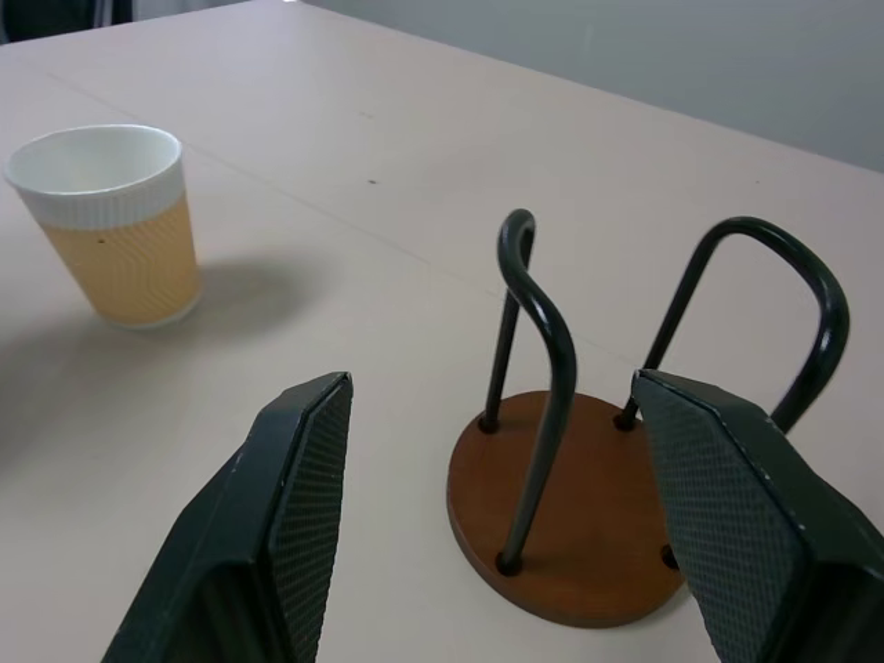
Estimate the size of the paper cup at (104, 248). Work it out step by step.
Physical size ~ 10.0 cm
Edges: (88, 128), (115, 322)
Size in the image = sqrt((115 - 88)**2 + (322 - 128)**2) = 196 px
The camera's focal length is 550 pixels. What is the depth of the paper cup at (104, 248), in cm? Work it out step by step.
Depth = focal length * physical size / size in the image = 550 * 10.0 / 196 = 28.1 cm
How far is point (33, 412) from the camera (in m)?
0.249
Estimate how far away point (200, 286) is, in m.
0.320
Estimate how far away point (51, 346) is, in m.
0.281
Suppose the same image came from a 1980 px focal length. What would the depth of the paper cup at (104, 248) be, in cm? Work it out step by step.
Depth = focal length * physical size / size in the image = 1980 * 10.0 / 196 = 101.0 cm
